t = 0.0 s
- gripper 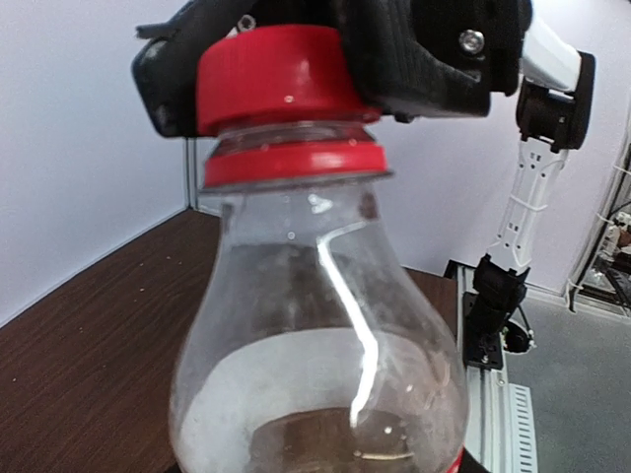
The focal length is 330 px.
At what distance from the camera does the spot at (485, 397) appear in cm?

Depth: 40.3 centimeters.

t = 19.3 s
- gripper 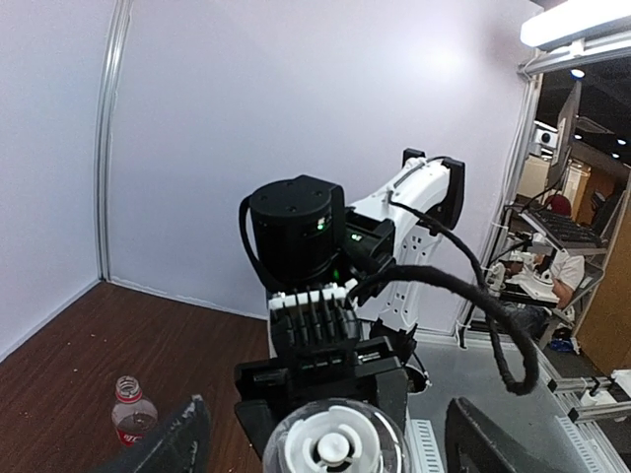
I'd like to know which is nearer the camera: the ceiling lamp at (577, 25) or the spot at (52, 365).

Pretty sure it's the ceiling lamp at (577, 25).

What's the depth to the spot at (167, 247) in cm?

Depth: 79.8 centimeters.

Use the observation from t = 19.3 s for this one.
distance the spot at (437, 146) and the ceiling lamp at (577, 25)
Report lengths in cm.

Straight line: 40.8 centimeters.

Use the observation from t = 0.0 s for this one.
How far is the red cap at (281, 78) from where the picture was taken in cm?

3.9 centimeters from the camera.

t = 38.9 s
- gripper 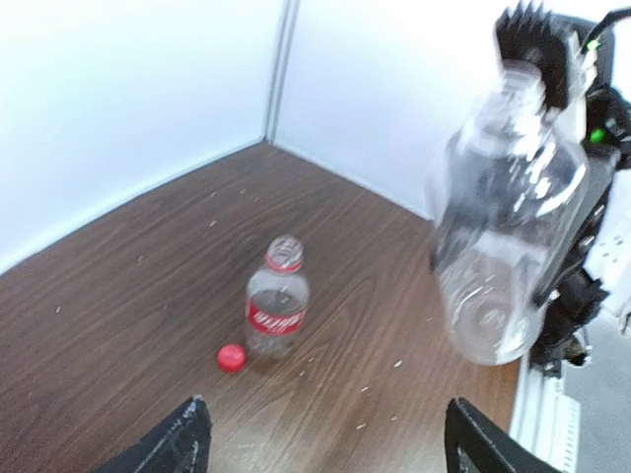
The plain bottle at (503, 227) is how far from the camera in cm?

The depth is 10.3 centimeters.

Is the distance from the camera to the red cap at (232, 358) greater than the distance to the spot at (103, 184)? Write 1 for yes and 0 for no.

0

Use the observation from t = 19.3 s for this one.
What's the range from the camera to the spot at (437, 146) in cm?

Roughly 69.9 centimeters.

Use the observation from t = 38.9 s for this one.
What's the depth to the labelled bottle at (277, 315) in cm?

It's 30.1 centimeters away.

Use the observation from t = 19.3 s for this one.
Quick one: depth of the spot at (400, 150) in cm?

I'd estimate 70.6 centimeters.

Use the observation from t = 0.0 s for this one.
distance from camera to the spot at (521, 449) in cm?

I'd estimate 32.3 centimeters.

